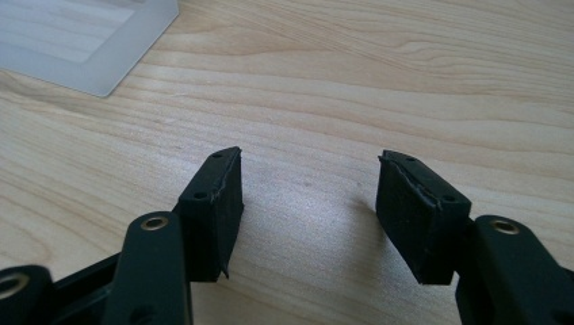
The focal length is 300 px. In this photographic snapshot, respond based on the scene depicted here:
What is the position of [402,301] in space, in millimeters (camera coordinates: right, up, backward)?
(38, -45, -95)

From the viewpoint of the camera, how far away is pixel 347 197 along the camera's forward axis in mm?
112

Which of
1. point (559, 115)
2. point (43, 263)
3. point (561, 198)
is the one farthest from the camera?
point (559, 115)

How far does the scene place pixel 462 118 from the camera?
13.6 centimetres

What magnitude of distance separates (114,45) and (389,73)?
5.04 inches

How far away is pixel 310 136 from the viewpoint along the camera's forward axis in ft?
0.412

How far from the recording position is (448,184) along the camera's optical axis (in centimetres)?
7.2

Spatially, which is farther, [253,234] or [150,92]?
[150,92]

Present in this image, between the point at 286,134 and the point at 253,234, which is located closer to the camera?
the point at 253,234

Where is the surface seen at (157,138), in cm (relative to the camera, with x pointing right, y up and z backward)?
(-5.3, 1.0, -12.0)

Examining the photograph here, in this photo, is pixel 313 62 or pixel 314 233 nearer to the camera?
pixel 314 233

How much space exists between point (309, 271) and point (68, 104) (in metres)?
0.122

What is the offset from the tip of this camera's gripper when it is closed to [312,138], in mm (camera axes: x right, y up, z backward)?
(2, 16, -12)

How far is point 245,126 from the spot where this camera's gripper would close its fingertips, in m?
0.037

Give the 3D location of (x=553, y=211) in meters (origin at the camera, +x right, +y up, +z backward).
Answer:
(0.104, -0.019, -0.114)

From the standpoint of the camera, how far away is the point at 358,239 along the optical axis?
104mm

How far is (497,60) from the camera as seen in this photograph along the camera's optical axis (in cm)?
15.8

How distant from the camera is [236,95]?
13.4cm

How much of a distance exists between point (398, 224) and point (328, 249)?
2.9cm

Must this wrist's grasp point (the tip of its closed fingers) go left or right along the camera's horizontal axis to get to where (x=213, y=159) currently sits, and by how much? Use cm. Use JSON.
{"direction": "left", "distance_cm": 3.0}

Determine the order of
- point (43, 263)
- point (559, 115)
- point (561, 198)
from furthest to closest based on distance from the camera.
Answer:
1. point (559, 115)
2. point (561, 198)
3. point (43, 263)

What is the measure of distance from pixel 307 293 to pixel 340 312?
0.011m

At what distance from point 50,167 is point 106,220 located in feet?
0.110

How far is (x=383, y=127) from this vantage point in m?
0.130

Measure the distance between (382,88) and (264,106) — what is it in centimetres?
5.8

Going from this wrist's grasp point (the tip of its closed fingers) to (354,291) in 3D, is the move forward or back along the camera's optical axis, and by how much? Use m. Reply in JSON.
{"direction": "back", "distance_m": 0.017}

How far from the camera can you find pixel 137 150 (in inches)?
4.60
